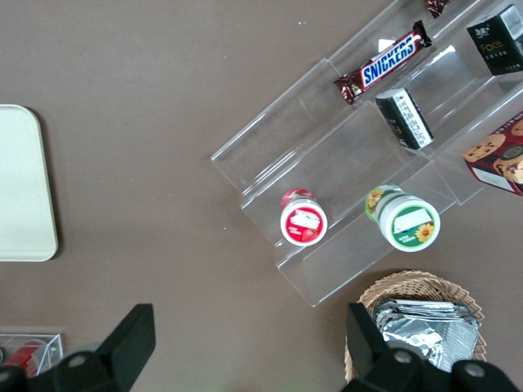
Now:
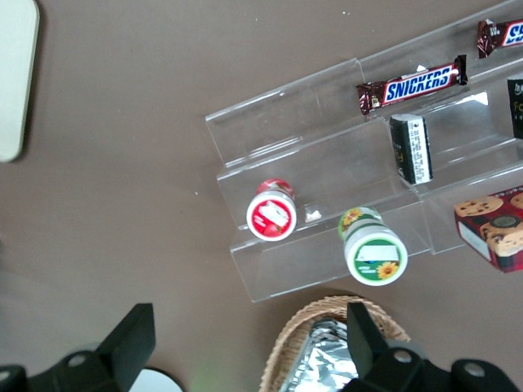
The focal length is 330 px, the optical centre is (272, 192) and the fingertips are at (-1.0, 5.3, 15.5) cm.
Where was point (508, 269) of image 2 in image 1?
out of view
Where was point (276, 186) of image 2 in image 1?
[296, 195]
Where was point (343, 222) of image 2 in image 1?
[369, 205]
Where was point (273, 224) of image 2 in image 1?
[307, 229]
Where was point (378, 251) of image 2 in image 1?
[411, 218]
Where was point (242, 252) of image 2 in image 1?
[288, 264]
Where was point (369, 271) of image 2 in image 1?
[409, 238]
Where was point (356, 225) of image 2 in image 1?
[382, 203]
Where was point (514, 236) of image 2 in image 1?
out of view
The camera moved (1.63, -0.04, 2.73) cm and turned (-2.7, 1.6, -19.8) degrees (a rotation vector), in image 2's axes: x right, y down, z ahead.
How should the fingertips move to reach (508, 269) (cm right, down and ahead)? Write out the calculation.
In image 1: out of view, so can't triangulate
Depth by eye: about 29.7 cm
Right of the camera: about 21.5 cm
Down from the camera: about 7.0 cm
Offset = (right, down, depth) - fingertips = (21.5, 7.0, 29.7) - (-1.0, 5.3, 15.5) = (22.5, 1.7, 14.2) cm
Between the fingers? no
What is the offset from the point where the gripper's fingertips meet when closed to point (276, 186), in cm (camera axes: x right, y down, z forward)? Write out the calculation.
In image 1: (296, 195)
Lens distortion: small, but the shift is too small to rely on once the turn is undone
Depth by eye: about 41.3 cm
Right of the camera = (x - centre x) * depth / focal length = (276 - 272) * 41.3 / 330 = 0.5 cm
Down from the camera = (y - centre y) * depth / focal length = (186 - 192) * 41.3 / 330 = -0.8 cm
Offset = (right, down, depth) - fingertips = (0.5, -0.8, 41.3) - (-1.0, 5.3, 15.5) = (1.5, -6.1, 25.8) cm
Between the fingers? no
